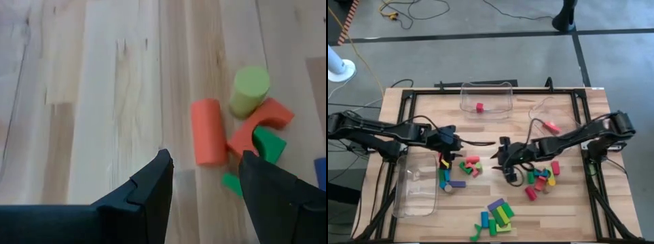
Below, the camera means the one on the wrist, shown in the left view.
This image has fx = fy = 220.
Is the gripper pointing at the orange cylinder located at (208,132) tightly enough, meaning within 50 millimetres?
Yes
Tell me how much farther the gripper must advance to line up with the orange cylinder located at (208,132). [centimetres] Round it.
9 centimetres
